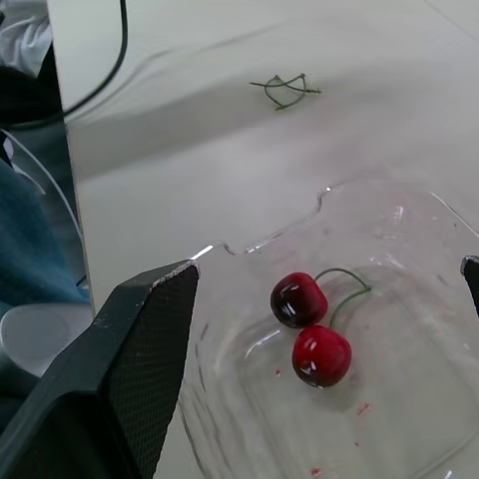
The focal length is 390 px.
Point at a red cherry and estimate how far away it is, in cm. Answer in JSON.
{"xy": [321, 353], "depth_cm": 20.4}
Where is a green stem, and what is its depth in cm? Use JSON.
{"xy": [332, 269], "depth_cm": 24.9}
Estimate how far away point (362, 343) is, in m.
0.226
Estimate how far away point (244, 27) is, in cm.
41.9
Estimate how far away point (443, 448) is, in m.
0.194
